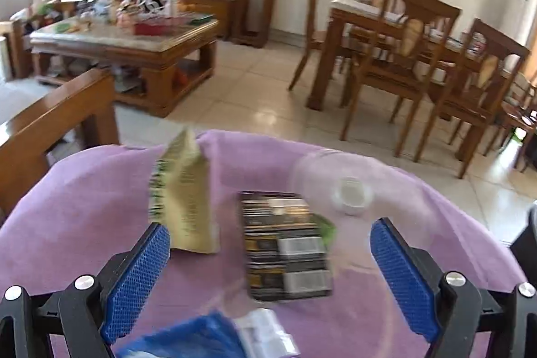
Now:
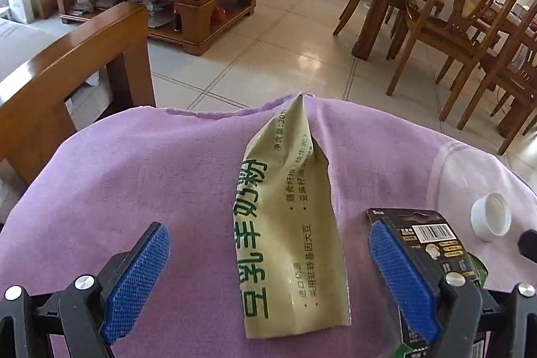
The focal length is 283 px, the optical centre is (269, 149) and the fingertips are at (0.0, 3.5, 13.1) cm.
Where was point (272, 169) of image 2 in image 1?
[171, 163]
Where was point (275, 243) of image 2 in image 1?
[172, 205]
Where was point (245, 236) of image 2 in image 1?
[155, 204]
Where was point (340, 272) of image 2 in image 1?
[212, 222]
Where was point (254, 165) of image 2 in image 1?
[161, 162]
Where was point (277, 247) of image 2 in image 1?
[173, 207]
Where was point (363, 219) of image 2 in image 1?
[237, 197]
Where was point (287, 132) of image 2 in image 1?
[181, 143]
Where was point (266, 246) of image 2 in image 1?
[166, 207]
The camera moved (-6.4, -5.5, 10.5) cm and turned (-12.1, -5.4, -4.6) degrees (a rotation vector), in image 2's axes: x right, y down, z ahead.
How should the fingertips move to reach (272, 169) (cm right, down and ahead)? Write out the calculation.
Match in image 1: (171, 163)
Lens distortion: small
With the camera's turn undone = (171, 163) rotated by (12.1, 5.4, 4.6) degrees = (200, 96)
Disparity in y = 96 − 169 = -73 px
Pixels from centre = 96 − 149 = -53 px
Depth = (focal length × move down − pixels from centre × move ahead) / disparity = (283 × (-5.5) − (-53) × 10.5) / (-73) = (-1556.5 − (-556.5)) / (-73) = -1000 / (-73) = 13.7 cm
Right of the camera = (x − centre x) × depth / focal length = (272 − 269) × 13.7 / 283 = 0.1 cm
Down from the camera = (y − centre y) × depth / focal length = (169 − 149) × 13.7 / 283 = 1.0 cm
Offset = (right, down, depth) − fingertips = (0.1, 1.0, 13.7) − (0.0, 3.5, 13.1) = (0.1, -2.5, 0.6) cm
Between the fingers? no
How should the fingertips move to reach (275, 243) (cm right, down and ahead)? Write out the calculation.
Match in image 1: (172, 205)
Lens distortion: small
With the camera's turn undone = (172, 205) rotated by (12.1, 5.4, 4.6) degrees = (201, 137)
Disparity in y = 137 − 243 = -106 px
Pixels from centre = 137 − 149 = -12 px
Depth = (focal length × move down − pixels from centre × move ahead) / disparity = (283 × (-5.5) − (-12) × 10.5) / (-106) = (-1556.5 − (-126)) / (-106) = -1430.5 / (-106) = 13.5 cm
Right of the camera ≈ 0.3 cm
Down from the camera ≈ 4.7 cm
Offset = (right, down, depth) − fingertips = (0.3, 4.7, 13.5) − (0.0, 3.5, 13.1) = (0.3, 1.2, 0.4) cm
Between the fingers? maybe
